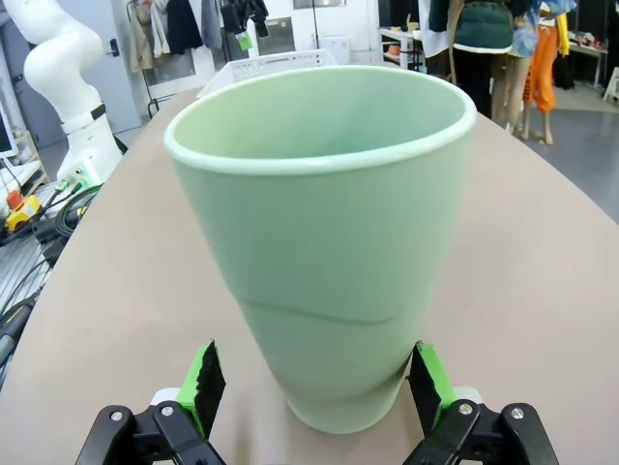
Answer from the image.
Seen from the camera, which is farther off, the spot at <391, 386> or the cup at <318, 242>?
spot at <391, 386>
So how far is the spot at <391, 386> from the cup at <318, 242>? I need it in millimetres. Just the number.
95
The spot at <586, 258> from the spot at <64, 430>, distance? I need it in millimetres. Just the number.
427
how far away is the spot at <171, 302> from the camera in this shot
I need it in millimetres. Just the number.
256
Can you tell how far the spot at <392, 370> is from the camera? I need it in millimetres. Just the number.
121
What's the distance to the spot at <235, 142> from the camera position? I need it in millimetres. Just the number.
109
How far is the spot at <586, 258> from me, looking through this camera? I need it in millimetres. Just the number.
240
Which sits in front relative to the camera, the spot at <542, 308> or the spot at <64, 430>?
spot at <64, 430>
